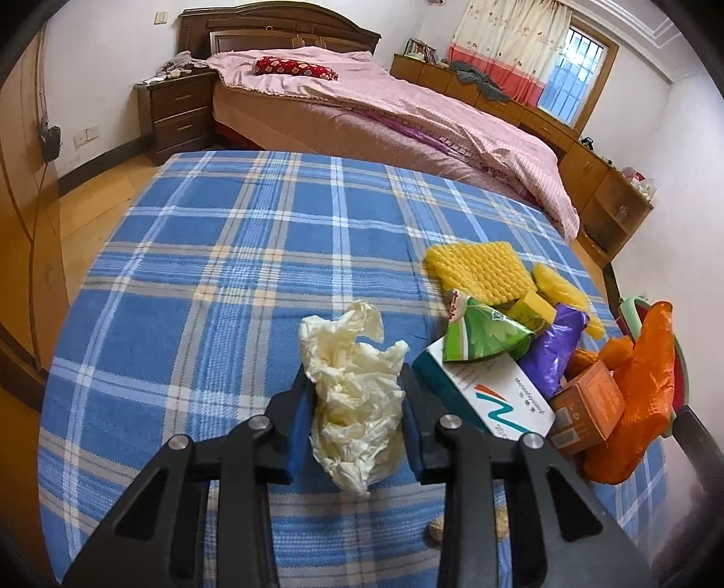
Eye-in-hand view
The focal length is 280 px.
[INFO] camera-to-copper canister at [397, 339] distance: Not in the image
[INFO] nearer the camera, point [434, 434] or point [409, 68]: Point [434, 434]
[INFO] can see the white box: Yes
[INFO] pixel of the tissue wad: [355, 398]
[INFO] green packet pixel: [480, 337]
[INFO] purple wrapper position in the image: [554, 348]
